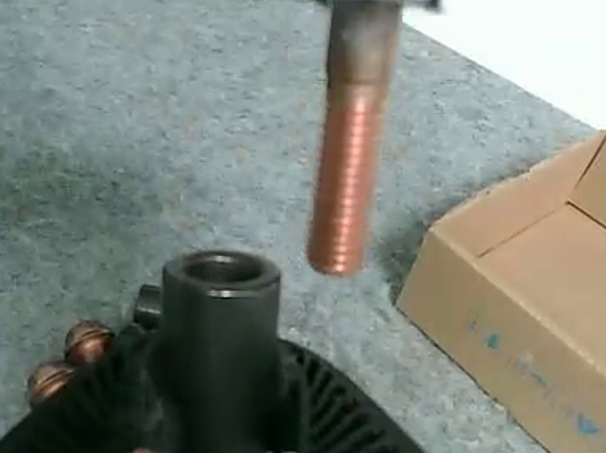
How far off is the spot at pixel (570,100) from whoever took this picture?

49.5 cm

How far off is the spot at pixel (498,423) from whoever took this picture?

29.5 cm

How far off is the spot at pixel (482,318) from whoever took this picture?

29.0 cm

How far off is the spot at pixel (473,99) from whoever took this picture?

48.2 cm

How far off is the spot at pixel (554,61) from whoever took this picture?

49.1 cm

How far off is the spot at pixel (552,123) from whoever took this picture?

47.8 cm

